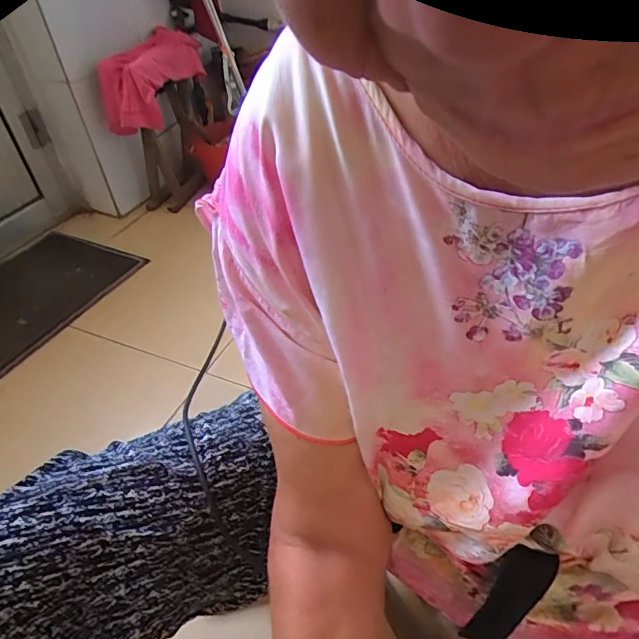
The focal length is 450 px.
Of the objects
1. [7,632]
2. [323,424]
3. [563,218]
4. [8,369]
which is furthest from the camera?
[8,369]

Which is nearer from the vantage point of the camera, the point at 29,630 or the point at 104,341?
the point at 29,630

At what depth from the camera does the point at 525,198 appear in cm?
18.1

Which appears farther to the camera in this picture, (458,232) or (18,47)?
(18,47)

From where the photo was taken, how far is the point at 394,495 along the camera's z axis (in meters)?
0.312

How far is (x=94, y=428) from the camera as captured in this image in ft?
4.217

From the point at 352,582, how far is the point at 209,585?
151mm

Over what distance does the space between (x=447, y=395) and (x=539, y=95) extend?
203 millimetres

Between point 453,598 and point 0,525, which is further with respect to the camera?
point 453,598

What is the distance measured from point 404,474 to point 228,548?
8.06 inches

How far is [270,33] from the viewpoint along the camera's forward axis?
4.738 feet

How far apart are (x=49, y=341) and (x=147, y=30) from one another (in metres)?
0.834

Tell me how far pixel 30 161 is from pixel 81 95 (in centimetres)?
21.6

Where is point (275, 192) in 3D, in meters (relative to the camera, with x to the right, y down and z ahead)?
(-0.021, -0.060, 0.215)

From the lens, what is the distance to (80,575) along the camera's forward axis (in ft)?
1.106

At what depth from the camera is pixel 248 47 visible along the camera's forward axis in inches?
54.20

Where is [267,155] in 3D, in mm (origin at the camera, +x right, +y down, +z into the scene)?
(-24, -77, 212)

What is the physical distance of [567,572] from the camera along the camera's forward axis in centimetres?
31.1

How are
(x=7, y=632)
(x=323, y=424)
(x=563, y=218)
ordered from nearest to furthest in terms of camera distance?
(x=563, y=218)
(x=323, y=424)
(x=7, y=632)

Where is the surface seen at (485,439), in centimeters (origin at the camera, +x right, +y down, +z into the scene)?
(9.5, 6.9, 26.1)

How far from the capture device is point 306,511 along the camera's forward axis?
1.014ft

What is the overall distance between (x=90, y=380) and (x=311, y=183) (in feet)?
3.979

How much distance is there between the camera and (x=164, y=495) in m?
0.375
